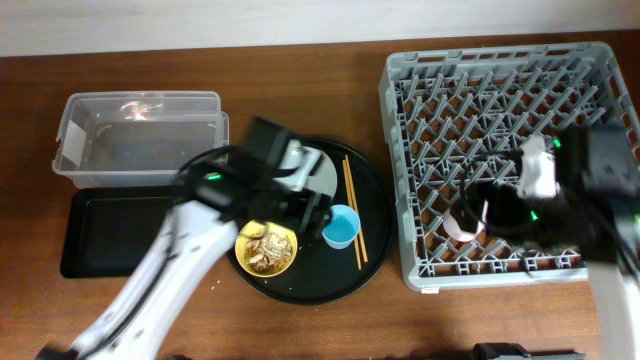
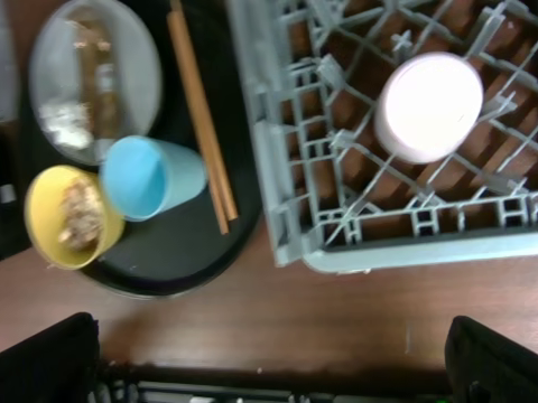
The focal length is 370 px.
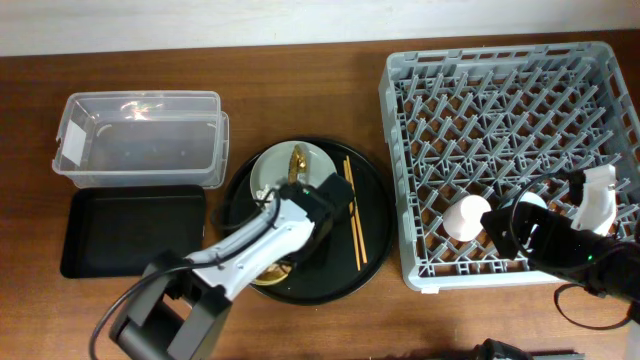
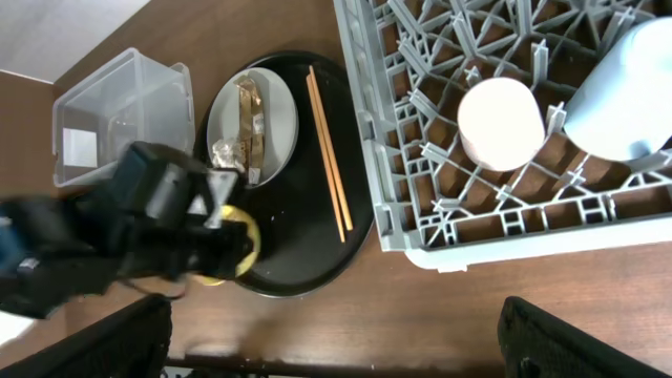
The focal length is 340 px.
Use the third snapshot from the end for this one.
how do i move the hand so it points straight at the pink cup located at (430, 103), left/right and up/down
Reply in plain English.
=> 9.7 cm to the right and 3.3 cm up to line up with the pink cup located at (430, 103).
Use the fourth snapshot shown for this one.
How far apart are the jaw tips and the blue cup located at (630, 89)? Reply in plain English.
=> The blue cup located at (630, 89) is 27.7 cm away.
